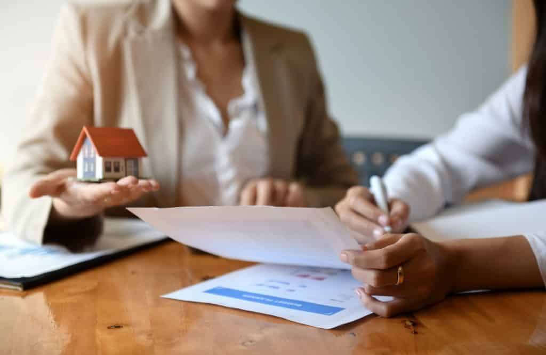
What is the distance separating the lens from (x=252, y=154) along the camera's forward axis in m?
1.21

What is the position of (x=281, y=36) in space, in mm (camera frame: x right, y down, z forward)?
(23, -362, 1348)

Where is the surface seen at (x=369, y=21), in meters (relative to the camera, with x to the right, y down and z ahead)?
(0.39, -0.63, 2.14)

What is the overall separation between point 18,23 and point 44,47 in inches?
7.7

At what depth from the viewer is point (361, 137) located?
157 centimetres

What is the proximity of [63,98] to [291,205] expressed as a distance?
404 mm

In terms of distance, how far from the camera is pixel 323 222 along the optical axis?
446mm

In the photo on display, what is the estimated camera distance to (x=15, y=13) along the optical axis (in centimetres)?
132

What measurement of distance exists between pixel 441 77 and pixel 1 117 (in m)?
1.63

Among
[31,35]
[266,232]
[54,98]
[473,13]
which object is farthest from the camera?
[473,13]

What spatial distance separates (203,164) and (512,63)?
1518mm

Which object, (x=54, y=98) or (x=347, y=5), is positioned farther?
(x=347, y=5)

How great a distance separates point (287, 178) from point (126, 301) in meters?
0.82

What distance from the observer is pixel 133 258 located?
705mm

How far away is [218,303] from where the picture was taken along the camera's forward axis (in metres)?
0.50

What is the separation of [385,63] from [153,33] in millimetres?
1301

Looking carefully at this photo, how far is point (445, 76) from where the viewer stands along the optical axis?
2127 mm

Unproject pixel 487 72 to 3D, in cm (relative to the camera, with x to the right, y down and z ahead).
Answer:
(86, -42, 212)

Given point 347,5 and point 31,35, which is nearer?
point 31,35

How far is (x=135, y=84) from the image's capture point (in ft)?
3.27

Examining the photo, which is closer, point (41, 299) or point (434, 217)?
point (41, 299)

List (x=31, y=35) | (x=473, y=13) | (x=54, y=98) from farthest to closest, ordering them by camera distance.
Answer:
(x=473, y=13)
(x=31, y=35)
(x=54, y=98)

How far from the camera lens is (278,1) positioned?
2131mm
